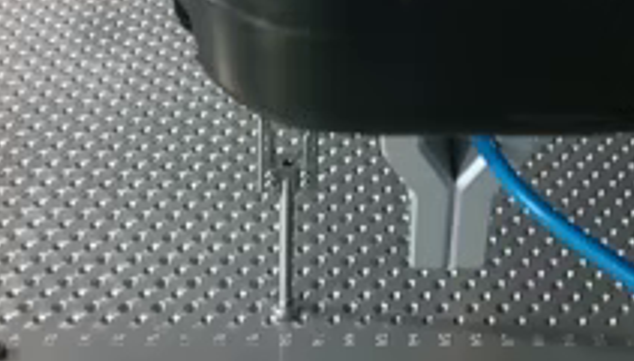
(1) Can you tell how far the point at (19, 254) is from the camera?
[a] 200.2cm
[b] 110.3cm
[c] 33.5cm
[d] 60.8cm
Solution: [d] 60.8cm
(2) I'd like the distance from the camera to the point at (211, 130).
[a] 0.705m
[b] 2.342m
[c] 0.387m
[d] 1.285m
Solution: [a] 0.705m
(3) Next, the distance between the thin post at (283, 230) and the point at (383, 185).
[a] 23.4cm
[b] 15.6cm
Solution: [b] 15.6cm
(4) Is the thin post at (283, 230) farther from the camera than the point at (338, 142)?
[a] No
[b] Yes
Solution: [a] No
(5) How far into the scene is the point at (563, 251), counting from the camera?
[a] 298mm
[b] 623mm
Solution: [b] 623mm
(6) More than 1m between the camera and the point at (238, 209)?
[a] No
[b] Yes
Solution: [a] No
